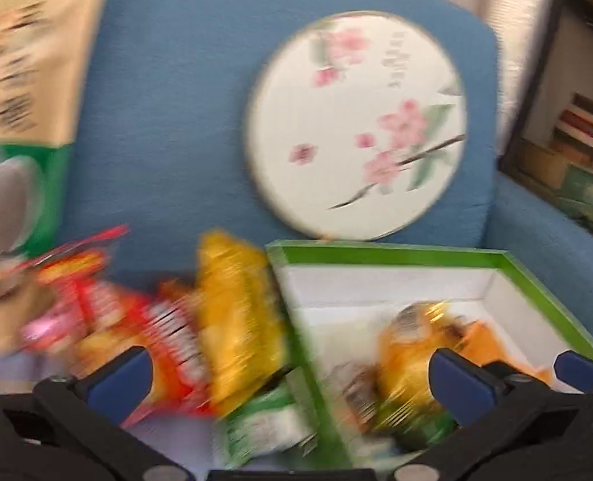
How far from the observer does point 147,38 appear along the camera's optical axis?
0.294 m

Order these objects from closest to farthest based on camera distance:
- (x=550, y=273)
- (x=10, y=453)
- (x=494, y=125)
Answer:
1. (x=10, y=453)
2. (x=550, y=273)
3. (x=494, y=125)

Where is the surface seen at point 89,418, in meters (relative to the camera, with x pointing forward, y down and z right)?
(0.074, 0.036, -0.042)

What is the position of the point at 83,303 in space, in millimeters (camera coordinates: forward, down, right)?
(219, 35, -121)

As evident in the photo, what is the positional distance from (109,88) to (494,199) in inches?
16.67

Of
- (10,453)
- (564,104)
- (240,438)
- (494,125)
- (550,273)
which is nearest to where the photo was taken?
(10,453)

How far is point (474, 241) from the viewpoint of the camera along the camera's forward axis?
0.469 m

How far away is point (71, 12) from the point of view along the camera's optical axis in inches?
9.16

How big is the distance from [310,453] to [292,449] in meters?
0.012

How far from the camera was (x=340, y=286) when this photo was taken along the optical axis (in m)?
0.394

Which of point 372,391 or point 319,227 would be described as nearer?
point 372,391

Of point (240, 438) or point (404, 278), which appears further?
point (404, 278)

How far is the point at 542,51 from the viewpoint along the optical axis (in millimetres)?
490

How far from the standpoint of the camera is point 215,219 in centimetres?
35.2

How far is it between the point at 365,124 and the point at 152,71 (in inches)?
7.08

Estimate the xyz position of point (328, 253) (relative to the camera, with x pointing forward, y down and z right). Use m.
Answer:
(0.374, 0.012, 0.028)

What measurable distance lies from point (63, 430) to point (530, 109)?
0.661 m

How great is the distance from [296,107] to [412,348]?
0.199 meters

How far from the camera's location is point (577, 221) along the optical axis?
1.750 ft

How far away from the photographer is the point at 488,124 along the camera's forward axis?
441 mm

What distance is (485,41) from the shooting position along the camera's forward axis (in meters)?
0.430

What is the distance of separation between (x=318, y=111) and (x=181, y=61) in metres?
0.118

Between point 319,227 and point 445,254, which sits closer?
point 319,227
